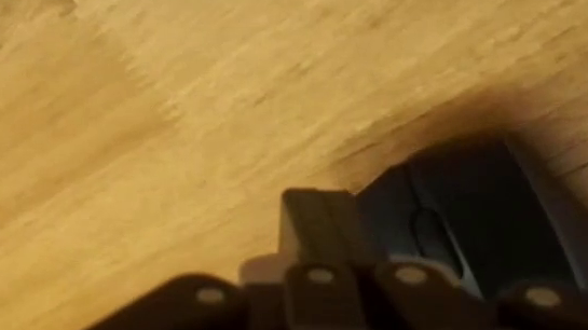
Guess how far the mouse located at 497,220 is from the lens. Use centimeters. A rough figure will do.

Approximately 20 cm.

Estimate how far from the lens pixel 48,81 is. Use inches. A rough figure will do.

It's about 9 in away.

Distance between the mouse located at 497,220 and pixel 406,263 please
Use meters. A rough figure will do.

Roughly 0.08 m in a straight line.

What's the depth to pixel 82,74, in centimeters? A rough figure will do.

Estimated at 23 cm.

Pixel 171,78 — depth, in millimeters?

That's 227 mm.

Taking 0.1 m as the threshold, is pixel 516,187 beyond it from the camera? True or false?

True

